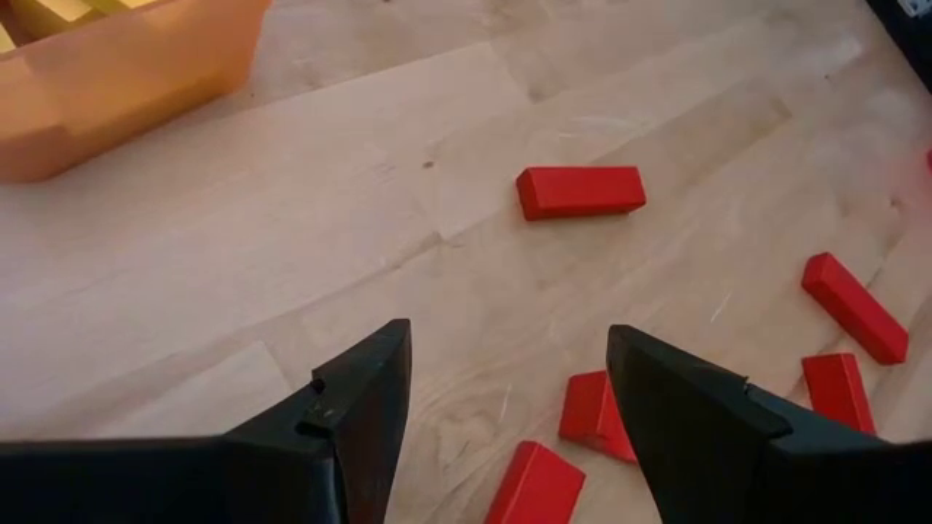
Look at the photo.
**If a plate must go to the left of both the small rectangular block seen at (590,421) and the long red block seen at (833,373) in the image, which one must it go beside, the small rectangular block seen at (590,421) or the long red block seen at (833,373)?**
the small rectangular block

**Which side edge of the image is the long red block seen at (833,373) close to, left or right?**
right

